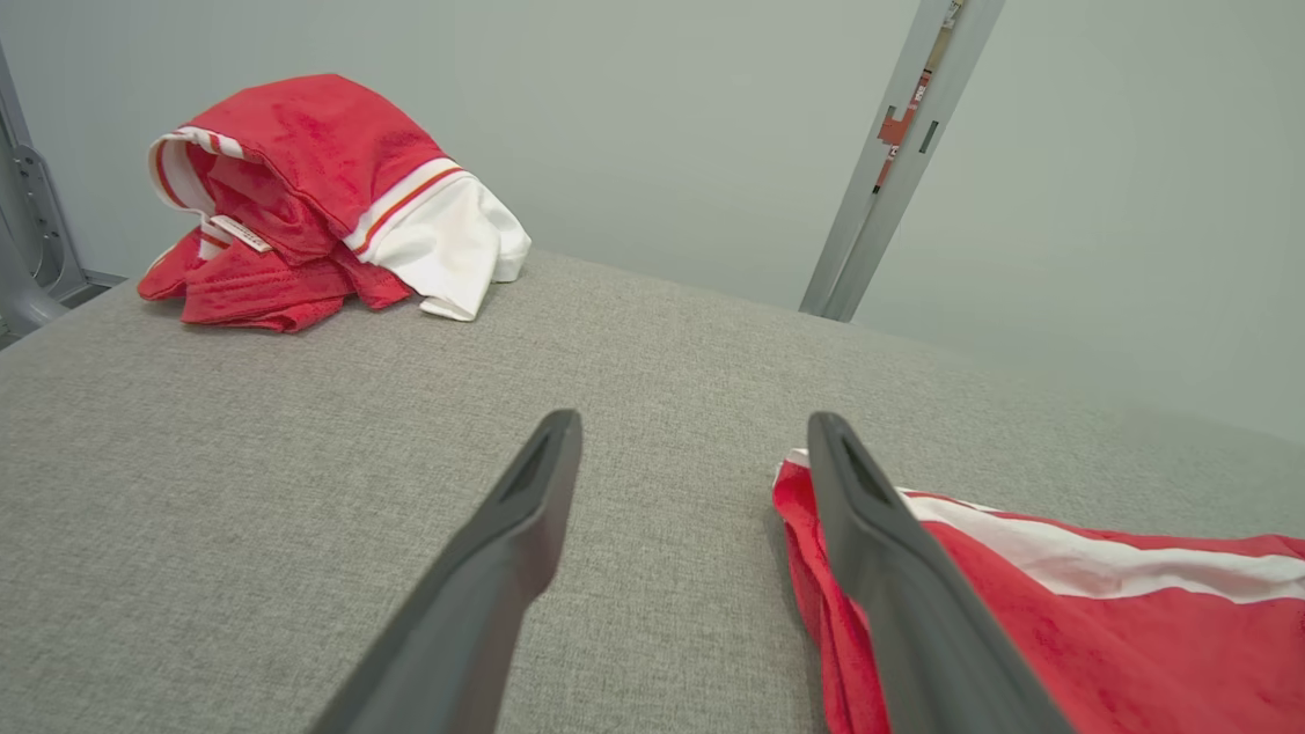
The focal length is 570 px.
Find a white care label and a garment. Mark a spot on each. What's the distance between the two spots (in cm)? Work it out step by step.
White care label: pixel (221, 221), depth ≈ 26.0 cm
Garment: pixel (339, 210), depth ≈ 28.0 cm
Difference across the image ≈ 4.7 cm
Depth difference = 28.0 - 26.0 = 2.0 cm
Total distance = sqrt(difference across the image^2 + depth difference^2) = sqrt(4.7^2 + 2.0^2) = 5.1 cm
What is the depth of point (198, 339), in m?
0.265
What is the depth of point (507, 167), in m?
0.656
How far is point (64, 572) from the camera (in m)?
0.168
